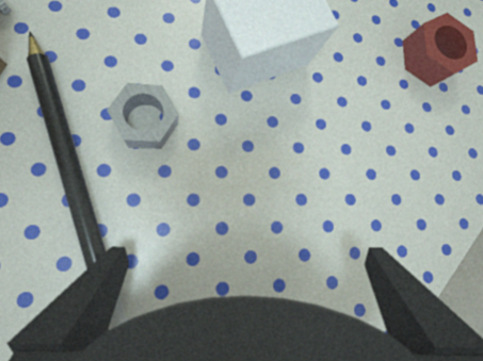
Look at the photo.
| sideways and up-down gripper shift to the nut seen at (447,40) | Right by 116 mm, up by 63 mm |
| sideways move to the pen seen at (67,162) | Left by 74 mm |
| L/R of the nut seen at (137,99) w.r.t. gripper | Left |
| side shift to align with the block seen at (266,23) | Right by 8 mm |
